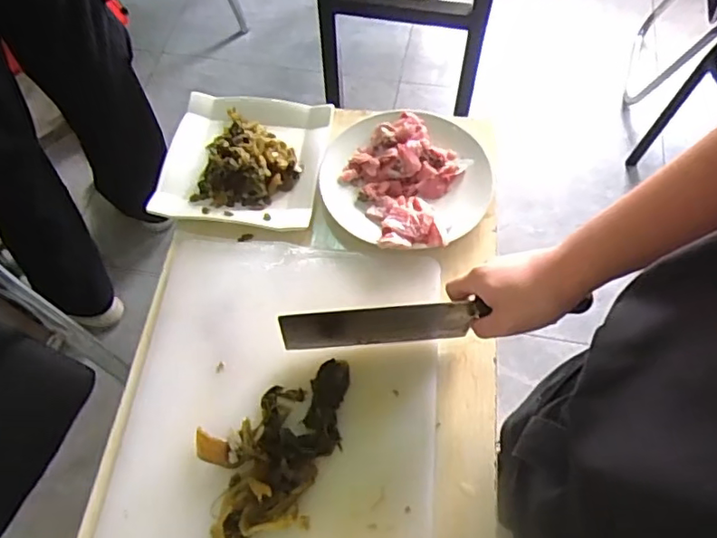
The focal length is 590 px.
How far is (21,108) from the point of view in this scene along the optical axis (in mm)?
1048

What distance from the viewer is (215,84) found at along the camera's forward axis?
1984 millimetres

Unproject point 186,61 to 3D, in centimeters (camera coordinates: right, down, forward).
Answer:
(-56.2, -68.0, 194.0)

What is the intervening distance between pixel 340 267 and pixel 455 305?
172mm

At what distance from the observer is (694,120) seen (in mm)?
1733

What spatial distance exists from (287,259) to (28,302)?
0.56 metres

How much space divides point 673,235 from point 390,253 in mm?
317

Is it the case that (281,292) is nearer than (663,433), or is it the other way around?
(663,433)

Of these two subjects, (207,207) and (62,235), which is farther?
(62,235)

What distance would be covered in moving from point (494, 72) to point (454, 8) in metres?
0.91

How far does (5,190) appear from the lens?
111.3cm

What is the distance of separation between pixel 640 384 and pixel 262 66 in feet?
6.07

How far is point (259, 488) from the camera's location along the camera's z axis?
0.54 meters

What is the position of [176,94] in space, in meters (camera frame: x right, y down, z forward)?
(-0.605, -0.578, 1.964)

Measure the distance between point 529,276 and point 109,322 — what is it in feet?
4.02

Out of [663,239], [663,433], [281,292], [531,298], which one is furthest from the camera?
[281,292]

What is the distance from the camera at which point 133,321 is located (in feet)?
5.01

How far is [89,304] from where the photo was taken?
1400 millimetres

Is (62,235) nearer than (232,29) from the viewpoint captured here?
Yes

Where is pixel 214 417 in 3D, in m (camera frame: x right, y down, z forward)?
(-0.147, 0.151, 0.604)

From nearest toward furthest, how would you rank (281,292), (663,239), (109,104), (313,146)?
(663,239) < (281,292) < (313,146) < (109,104)

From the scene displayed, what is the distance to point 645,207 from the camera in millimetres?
445

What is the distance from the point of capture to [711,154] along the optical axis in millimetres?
403
